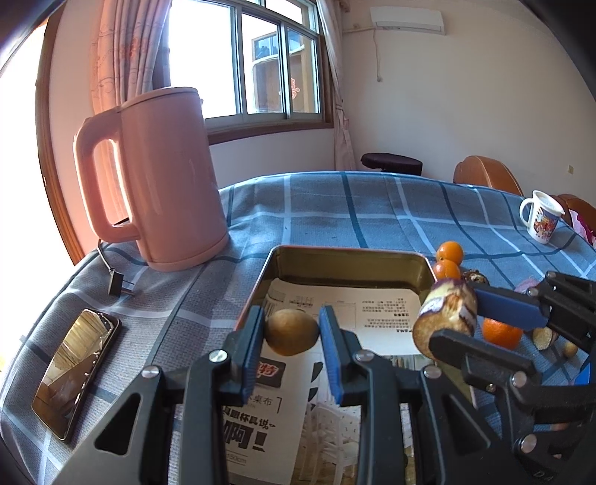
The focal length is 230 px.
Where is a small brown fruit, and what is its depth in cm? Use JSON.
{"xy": [292, 332], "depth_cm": 10.6}
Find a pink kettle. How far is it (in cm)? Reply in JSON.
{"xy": [168, 179], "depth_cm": 22.9}
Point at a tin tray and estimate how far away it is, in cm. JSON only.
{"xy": [349, 261], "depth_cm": 21.5}
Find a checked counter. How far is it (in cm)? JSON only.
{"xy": [353, 209], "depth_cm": 35.8}
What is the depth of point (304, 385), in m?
0.143
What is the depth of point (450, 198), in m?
0.361
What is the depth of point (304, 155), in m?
1.812
